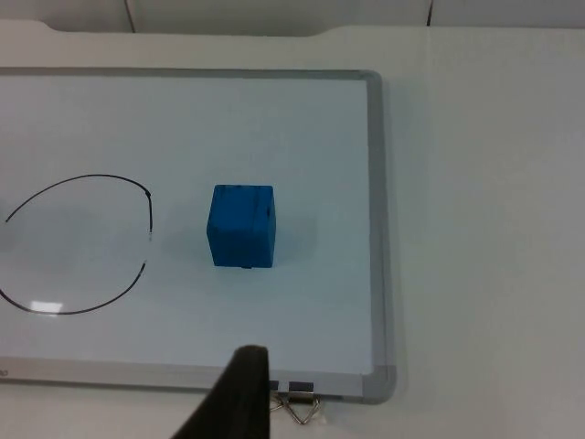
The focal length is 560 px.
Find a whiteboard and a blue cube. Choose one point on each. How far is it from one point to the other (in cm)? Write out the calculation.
Whiteboard: at (111, 279), depth ~ 46.8 cm
Blue cube: at (242, 215), depth ~ 43.7 cm
Gap in the image plane ~ 12.4 cm
Depth gap = 46.8 - 43.7 = 3.1 cm
Total distance = sqrt(gap in the image plane**2 + depth gap**2) = sqrt(12.4**2 + 3.1**2) = 12.8 cm
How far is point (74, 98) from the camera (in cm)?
63.2
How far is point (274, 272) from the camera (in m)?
0.465
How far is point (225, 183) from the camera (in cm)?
53.5
